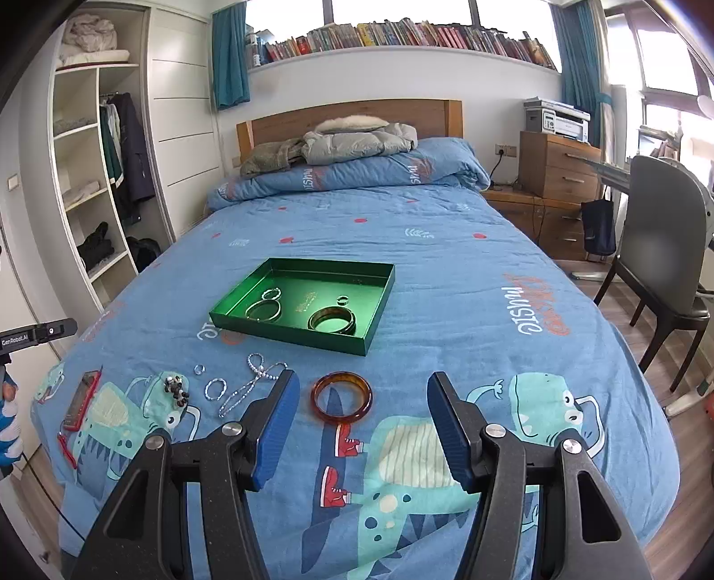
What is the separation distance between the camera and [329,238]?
0.784 metres

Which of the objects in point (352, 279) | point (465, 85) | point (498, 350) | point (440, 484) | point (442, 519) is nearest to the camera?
point (442, 519)

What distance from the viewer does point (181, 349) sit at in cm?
42.8

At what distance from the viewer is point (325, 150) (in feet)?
4.235

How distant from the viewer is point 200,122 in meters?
1.509

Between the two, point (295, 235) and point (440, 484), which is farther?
point (295, 235)

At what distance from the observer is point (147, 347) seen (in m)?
0.442

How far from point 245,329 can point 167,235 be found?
1.468 metres

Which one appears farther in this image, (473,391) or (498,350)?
(498,350)

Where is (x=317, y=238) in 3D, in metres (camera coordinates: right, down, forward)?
(-0.116, -0.151, 0.792)

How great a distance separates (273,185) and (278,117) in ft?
2.290

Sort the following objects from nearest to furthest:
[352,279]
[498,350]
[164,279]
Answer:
[498,350] < [352,279] < [164,279]

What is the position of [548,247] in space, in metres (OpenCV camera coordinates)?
(1.282, -0.305, 1.518)

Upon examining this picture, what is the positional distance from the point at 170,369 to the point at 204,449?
44.0 cm

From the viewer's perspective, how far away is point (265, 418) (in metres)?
0.081

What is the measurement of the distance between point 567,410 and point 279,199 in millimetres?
1415

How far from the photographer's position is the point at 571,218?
138.4 cm

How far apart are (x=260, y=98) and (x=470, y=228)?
177.9cm

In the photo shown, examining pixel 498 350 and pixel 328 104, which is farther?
pixel 328 104

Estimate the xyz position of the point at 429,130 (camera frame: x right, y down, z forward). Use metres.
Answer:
(0.470, -1.064, 1.567)

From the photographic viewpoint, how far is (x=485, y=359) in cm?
35.2

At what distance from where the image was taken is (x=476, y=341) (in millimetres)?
384

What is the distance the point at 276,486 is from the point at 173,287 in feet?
2.055
